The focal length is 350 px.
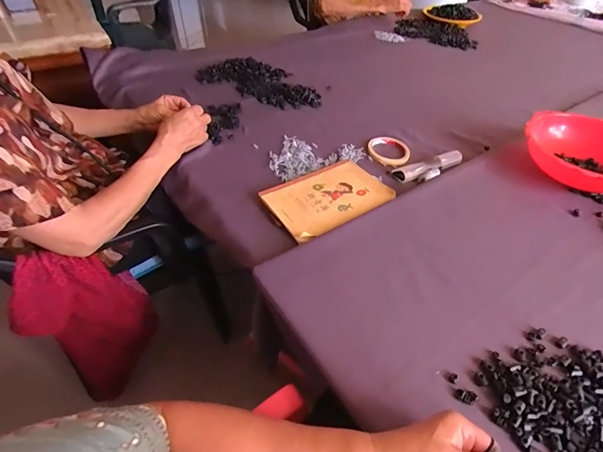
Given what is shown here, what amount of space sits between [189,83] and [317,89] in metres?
0.463

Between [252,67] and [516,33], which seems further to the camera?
[516,33]

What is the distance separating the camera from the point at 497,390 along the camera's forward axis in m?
0.379

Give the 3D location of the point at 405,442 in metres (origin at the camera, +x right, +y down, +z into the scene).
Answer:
(0.089, 0.183, 0.292)

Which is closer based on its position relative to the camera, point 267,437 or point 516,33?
point 267,437

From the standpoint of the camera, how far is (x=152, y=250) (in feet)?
2.494

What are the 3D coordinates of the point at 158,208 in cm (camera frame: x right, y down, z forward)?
(-27.3, -3.3, 72.3)

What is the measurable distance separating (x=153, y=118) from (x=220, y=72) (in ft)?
1.063

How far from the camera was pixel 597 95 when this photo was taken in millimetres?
996

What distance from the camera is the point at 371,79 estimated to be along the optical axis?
107.9cm

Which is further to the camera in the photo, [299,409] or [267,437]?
[299,409]

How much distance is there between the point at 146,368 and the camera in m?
0.941

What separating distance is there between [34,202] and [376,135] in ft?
2.106

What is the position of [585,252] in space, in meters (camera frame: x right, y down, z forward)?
(0.469, 0.044, 0.536)

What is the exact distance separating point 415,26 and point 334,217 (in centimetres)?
126.8

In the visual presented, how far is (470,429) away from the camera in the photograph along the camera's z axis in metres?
0.305

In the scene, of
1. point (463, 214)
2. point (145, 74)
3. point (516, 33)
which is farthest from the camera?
point (516, 33)

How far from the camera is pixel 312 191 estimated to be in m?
0.655

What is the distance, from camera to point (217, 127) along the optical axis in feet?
2.736

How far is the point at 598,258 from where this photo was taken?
0.528 meters

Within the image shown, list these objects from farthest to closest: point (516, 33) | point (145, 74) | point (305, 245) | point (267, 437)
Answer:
point (516, 33) → point (145, 74) → point (305, 245) → point (267, 437)

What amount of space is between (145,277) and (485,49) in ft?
4.585

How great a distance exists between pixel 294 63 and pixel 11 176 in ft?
2.754
